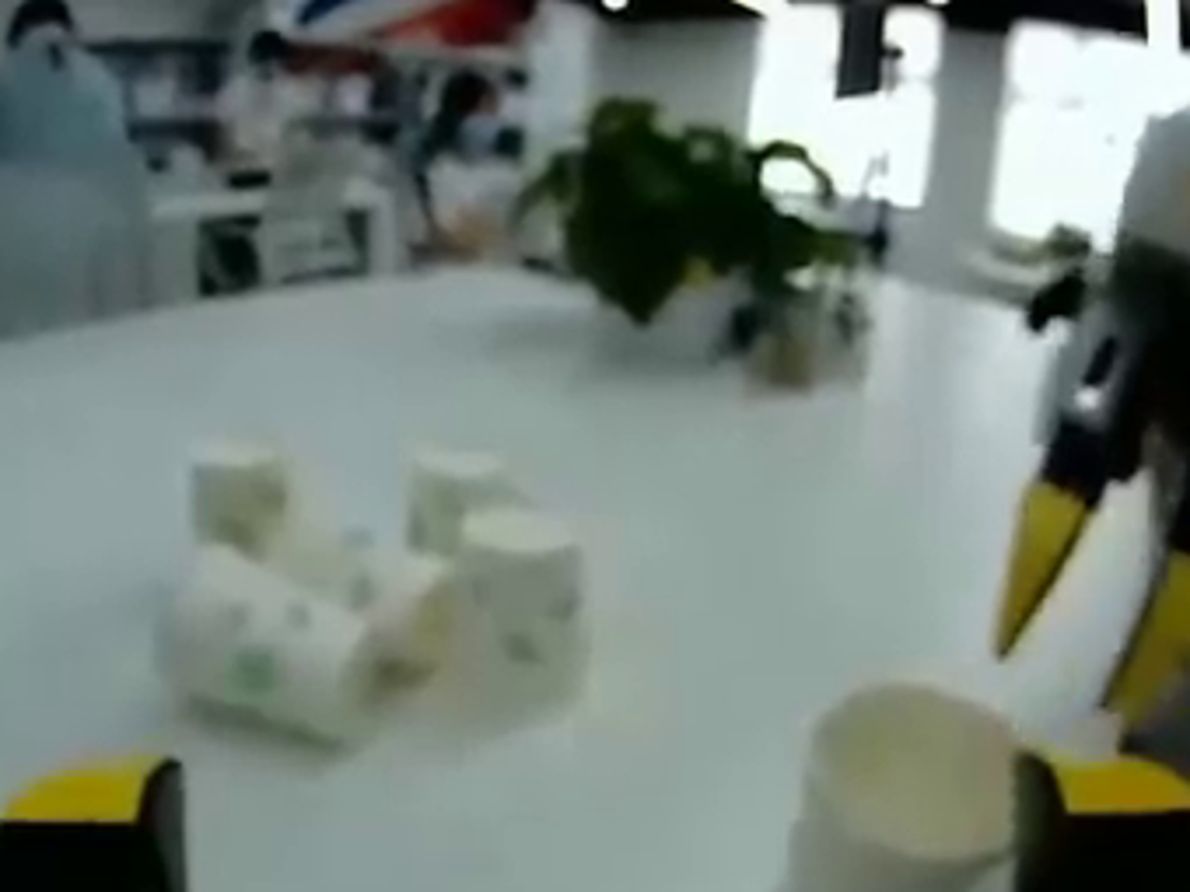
- length of the light paper cup at [516, 564] (cm): 8.6
- 3D dist the light paper cup at [516, 564] to the green plant at [663, 208] (cm): 53.7
- grip width for the light paper cup at [516, 564] (cm): 4.9
